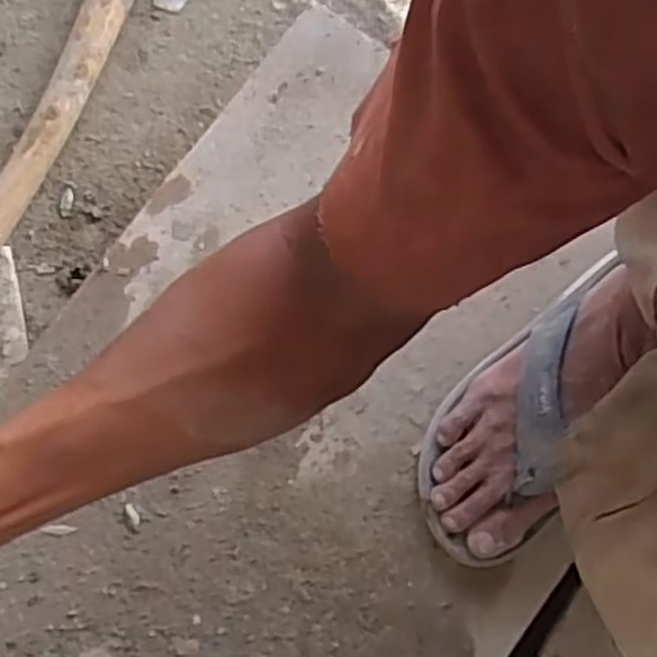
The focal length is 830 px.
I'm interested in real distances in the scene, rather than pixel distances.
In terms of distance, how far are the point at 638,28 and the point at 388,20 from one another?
1.966 ft

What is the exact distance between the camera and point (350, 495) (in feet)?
2.036

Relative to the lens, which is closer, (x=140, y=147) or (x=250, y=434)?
(x=250, y=434)

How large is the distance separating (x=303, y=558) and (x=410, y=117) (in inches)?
15.81

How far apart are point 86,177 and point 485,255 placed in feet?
1.610

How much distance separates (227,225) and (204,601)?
11.02 inches

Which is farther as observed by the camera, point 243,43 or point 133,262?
point 243,43

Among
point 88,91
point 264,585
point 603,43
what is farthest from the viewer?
point 88,91

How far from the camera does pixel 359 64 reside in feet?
2.184

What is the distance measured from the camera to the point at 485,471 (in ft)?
1.958

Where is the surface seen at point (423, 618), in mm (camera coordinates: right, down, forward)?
(66, 207, 607)

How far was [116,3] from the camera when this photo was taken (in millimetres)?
712

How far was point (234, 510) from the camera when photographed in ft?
2.012

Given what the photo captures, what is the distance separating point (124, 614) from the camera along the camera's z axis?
1.949 ft

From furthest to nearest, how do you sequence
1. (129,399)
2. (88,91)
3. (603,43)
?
(88,91), (129,399), (603,43)

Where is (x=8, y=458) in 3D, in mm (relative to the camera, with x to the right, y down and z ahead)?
(-153, 62, 386)

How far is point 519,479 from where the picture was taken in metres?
0.590

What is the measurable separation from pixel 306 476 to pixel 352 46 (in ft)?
1.113

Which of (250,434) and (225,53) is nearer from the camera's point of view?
(250,434)

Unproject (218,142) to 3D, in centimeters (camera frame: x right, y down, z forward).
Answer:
(-8.7, -14.7, 64.8)

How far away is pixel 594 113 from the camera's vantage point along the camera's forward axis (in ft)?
0.768

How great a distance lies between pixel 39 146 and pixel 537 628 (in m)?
0.541

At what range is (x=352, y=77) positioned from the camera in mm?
666
